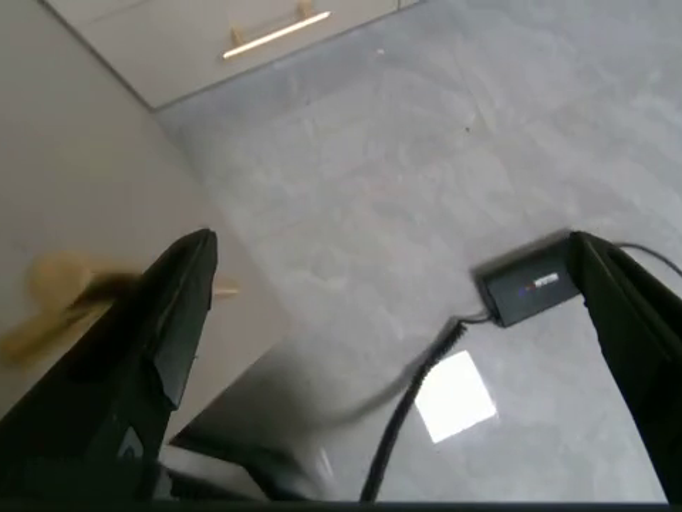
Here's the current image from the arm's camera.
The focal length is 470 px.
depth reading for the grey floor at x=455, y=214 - 32 inches
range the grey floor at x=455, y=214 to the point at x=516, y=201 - 4 inches
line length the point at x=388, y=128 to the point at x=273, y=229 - 11 inches
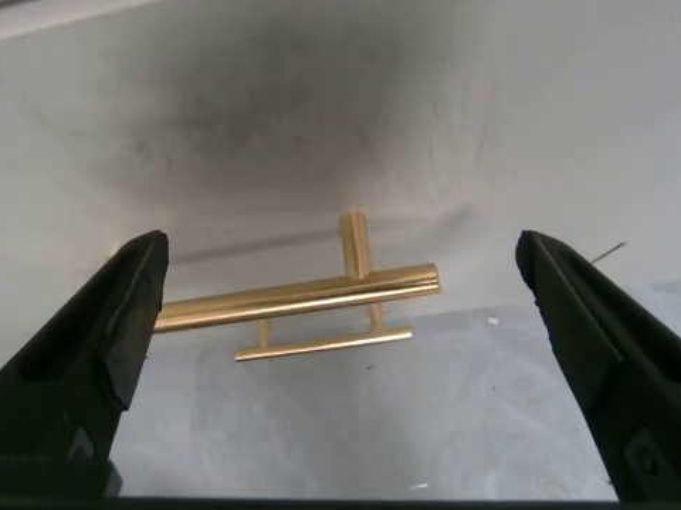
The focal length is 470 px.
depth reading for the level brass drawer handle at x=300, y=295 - 7 inches
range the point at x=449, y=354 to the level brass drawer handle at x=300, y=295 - 17 inches
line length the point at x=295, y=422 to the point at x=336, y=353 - 4 inches
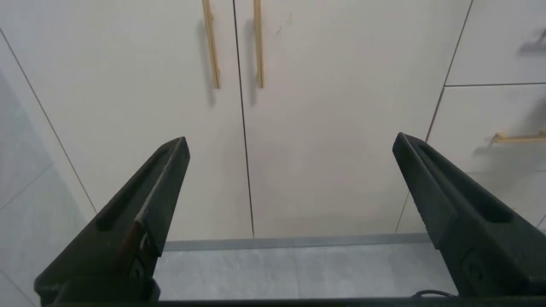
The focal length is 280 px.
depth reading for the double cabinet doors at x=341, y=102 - 22 inches
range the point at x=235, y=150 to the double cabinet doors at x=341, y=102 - 10 inches
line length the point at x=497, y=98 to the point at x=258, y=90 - 19 inches
